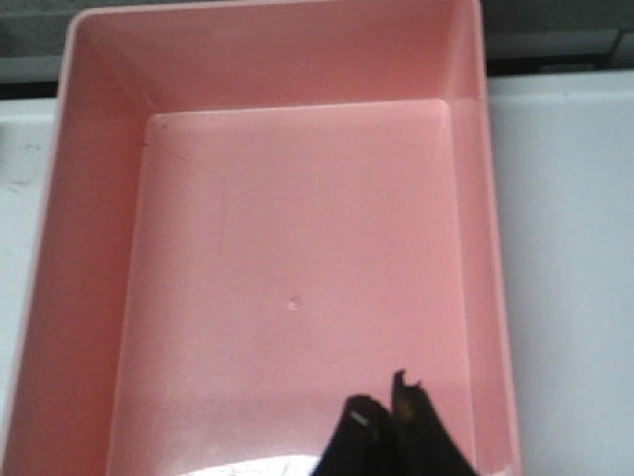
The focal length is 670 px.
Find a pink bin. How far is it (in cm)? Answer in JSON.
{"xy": [269, 239], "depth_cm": 45.4}
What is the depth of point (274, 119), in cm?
48.5
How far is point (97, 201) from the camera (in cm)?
41.0
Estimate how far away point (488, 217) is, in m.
0.351
